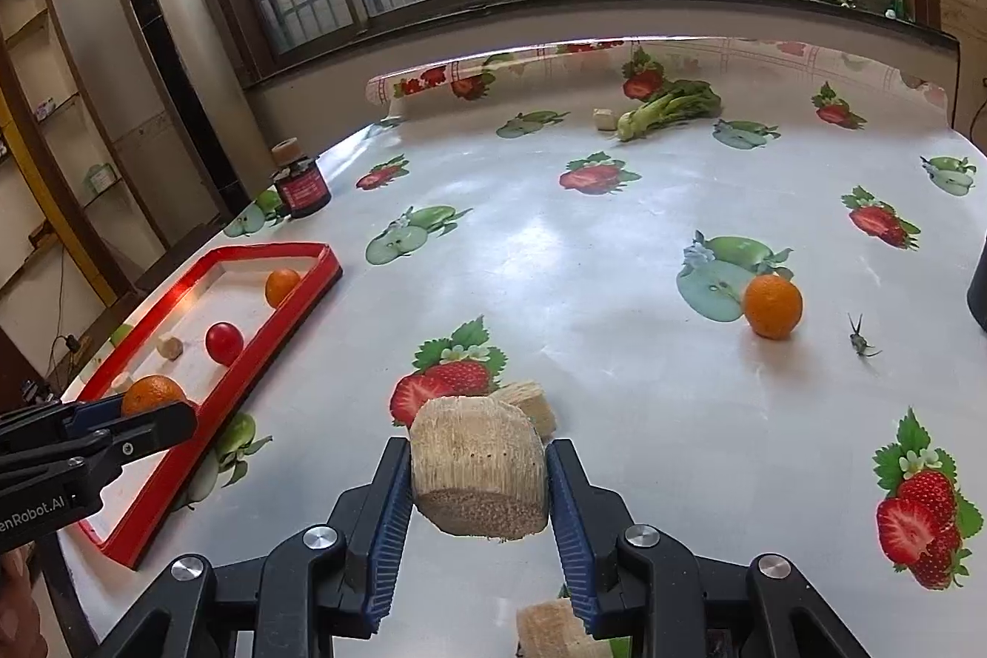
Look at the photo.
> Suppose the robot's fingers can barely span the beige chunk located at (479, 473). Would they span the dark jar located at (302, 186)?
no
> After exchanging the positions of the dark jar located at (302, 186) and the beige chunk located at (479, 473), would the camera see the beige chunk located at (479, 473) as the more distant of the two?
yes
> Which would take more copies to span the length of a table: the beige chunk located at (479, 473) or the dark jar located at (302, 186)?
the beige chunk
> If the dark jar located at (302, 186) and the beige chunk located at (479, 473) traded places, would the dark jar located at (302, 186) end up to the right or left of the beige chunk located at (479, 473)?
right
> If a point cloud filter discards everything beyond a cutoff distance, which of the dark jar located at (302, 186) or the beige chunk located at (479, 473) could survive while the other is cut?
the beige chunk
